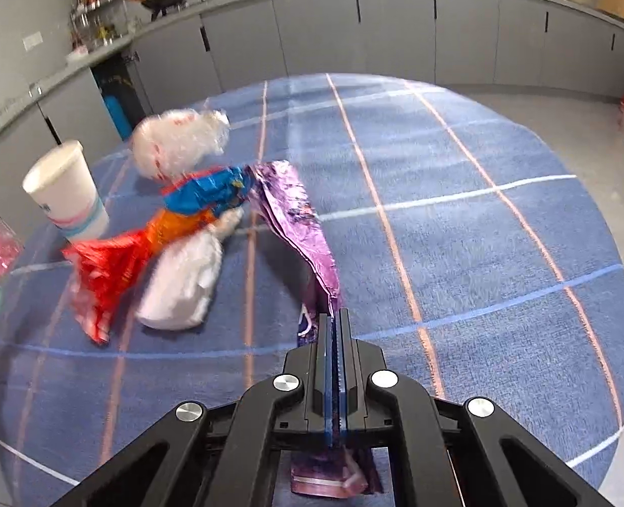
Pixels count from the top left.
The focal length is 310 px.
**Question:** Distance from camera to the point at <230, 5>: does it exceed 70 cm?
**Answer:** Yes

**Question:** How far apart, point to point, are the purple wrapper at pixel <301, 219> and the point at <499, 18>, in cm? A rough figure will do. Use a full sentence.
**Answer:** The purple wrapper at pixel <301, 219> and the point at <499, 18> are 201 cm apart.

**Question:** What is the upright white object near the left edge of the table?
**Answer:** It is a white paper cup.

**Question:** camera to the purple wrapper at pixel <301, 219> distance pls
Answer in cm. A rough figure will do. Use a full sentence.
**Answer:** The purple wrapper at pixel <301, 219> lies at roughly 16 cm from the camera.

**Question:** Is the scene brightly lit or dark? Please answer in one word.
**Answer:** Bright

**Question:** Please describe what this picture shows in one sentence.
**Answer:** A robotic gripper holds a shiny purple wrapper over a round table with a blue checked covering, on which a paper cup and other crumpled wrappers lie.

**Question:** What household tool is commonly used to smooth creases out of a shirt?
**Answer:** A clothes iron

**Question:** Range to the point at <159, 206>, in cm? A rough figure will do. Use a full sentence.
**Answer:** The estimated depth of the point at <159, 206> from the camera is 26 cm.

